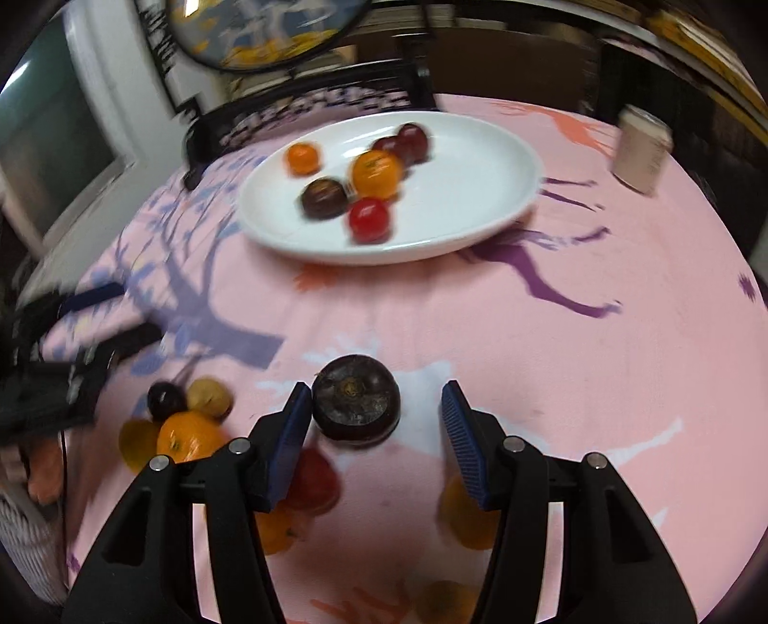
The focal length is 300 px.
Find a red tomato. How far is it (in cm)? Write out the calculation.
Pixel: (369, 215)
Edges: (348, 223), (390, 217)
Size in the image = √((390 - 348)² + (223 - 217)²) = 42 px
Real size ≈ 2.6 cm
Distance = focal length × real size / size in the image = 300 × 2.6 / 42 = 18.6 cm
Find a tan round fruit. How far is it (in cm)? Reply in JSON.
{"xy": [209, 397], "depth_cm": 13.4}
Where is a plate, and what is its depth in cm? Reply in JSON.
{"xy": [481, 176], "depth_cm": 22.9}
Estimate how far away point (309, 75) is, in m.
0.304
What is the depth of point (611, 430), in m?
0.107
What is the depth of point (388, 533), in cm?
10.3
